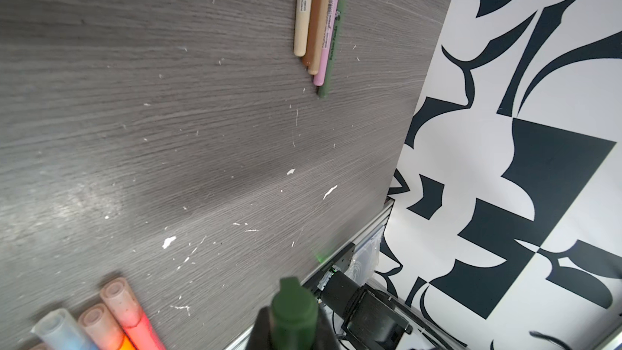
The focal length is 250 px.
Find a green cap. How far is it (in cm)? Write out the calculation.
Position in the image: (288, 338)
Edge pixels: (271, 335), (314, 335)
Apparent size = 314 - 271 = 43 px
True size ≈ 1.2 cm
Depth = focal length · true size / apparent size = 250 · 1.2 / 43 = 7.0 cm
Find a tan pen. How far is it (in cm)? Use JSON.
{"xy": [313, 59], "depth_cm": 21.8}
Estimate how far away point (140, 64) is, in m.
0.13
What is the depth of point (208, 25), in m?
0.15
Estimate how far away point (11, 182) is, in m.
0.11
